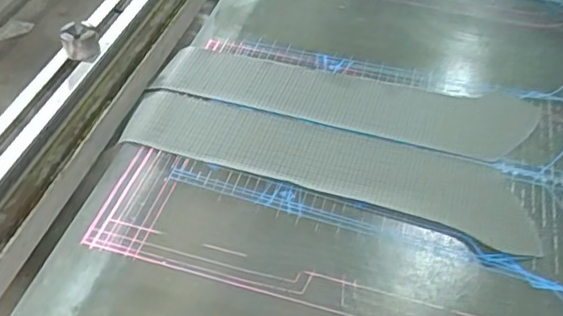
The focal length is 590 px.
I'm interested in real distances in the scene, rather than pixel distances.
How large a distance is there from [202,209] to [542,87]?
453mm

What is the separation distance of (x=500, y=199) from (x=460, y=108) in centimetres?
14.7

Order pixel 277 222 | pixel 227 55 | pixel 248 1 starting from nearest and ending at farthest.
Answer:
1. pixel 277 222
2. pixel 227 55
3. pixel 248 1

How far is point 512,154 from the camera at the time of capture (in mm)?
638

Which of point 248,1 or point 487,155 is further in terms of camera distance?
point 248,1

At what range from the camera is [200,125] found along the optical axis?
0.641 metres

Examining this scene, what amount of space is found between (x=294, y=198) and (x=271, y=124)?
0.103 meters

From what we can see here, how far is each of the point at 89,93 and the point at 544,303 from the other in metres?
0.508

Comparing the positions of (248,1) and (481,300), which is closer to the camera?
(481,300)

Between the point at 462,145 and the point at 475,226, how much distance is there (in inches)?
4.45

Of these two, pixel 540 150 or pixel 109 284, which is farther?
pixel 540 150

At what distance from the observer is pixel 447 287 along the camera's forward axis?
0.521 m

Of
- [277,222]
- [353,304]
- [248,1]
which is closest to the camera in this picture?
[353,304]

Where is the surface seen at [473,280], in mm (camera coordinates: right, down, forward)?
(172, 110, 529)

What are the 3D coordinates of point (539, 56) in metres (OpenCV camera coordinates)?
(0.342, -0.134, 0.782)

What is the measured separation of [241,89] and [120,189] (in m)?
0.187

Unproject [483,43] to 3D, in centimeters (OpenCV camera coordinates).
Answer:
(27.5, -15.5, 80.1)

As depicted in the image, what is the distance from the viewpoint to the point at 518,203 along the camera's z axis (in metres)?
0.586

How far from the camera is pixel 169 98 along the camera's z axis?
2.217 ft

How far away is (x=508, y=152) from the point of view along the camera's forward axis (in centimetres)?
63.8

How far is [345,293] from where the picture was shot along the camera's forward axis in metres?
0.511

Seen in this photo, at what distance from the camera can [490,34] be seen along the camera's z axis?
817mm

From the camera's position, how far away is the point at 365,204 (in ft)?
1.895
